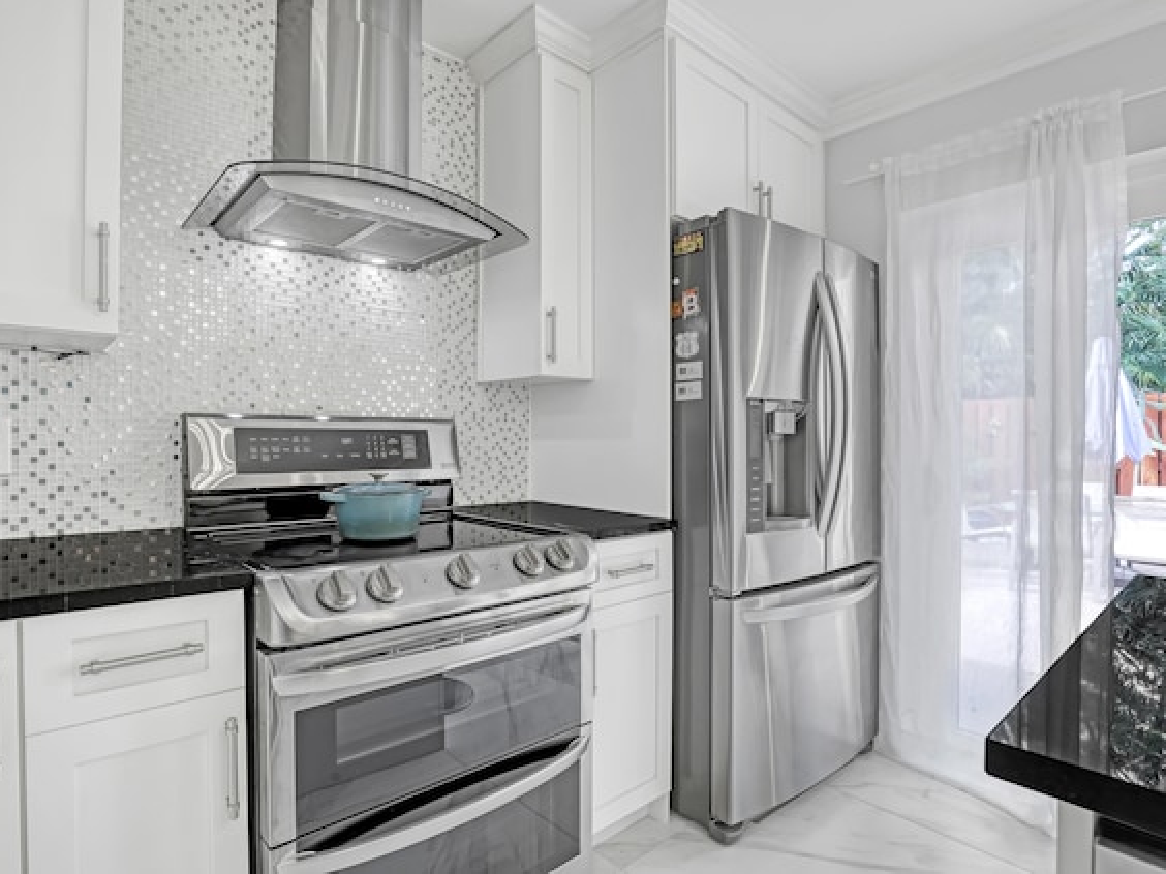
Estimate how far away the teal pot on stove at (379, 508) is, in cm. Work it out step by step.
Edge pixels: (320, 496), (424, 496)
Actual size ≈ 26.6 cm
Size in pixels = 424 − 320 = 104 px
Focal length ≈ 690 px
Depth = focal length × actual size / size in pixels = 690 × 26.6 / 104 = 176.5 cm
